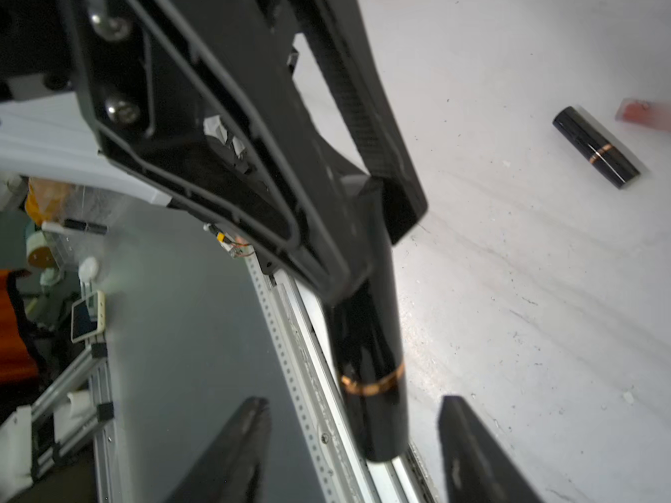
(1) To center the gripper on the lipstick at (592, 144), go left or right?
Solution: With the gripper as reference, the lipstick at (592, 144) sits to the right.
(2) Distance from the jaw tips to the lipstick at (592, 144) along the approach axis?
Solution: Counting only the direction the gripper points, the lipstick at (592, 144) is ahead of the jaw tips by 21.9 cm.
